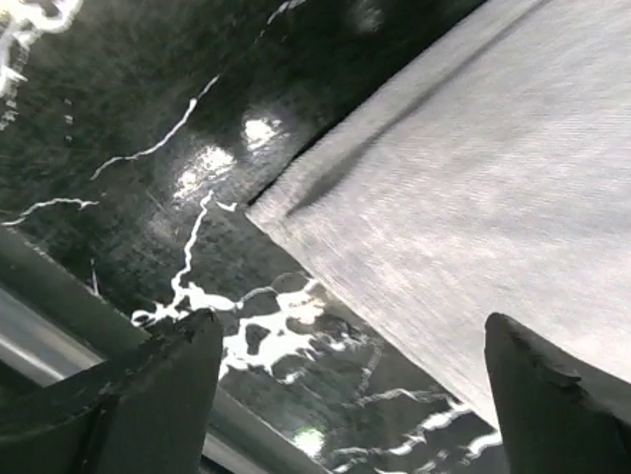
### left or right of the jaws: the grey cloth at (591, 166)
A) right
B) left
A

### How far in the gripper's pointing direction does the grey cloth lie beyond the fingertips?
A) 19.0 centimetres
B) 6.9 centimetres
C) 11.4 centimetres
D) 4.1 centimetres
B

